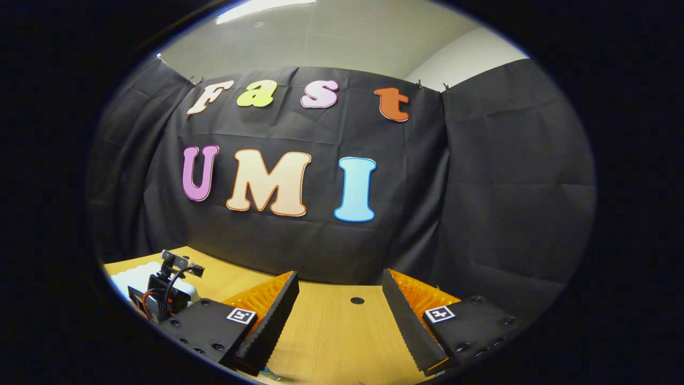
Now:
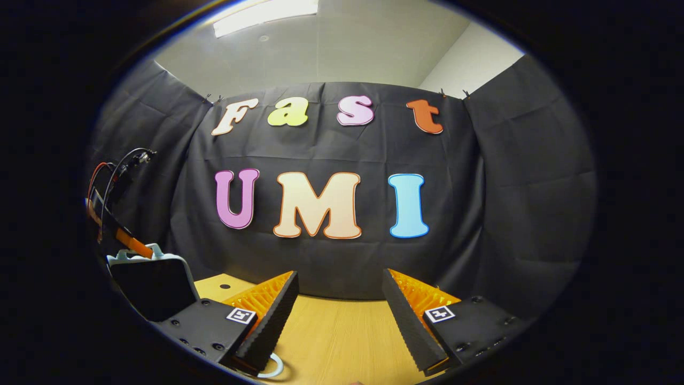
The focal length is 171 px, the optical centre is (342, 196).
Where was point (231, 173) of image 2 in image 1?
[196, 149]
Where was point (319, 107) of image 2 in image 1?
[287, 89]
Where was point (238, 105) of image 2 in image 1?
[215, 86]
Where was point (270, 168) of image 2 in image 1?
[231, 145]
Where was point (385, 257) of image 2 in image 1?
[328, 238]
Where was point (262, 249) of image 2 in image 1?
[217, 222]
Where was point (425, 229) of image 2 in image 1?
[371, 214]
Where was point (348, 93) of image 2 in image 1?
[317, 78]
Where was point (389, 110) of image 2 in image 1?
[354, 95]
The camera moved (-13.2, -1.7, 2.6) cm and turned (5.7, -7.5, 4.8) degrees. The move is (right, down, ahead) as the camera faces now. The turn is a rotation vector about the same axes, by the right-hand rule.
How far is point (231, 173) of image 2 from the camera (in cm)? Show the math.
In image 1: (196, 149)
Lens distortion: too large to triangulate
Estimated depth ~ 69.6 cm
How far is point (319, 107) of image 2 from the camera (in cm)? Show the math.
In image 1: (287, 89)
Lens distortion: too large to triangulate
Estimated depth ~ 82.6 cm
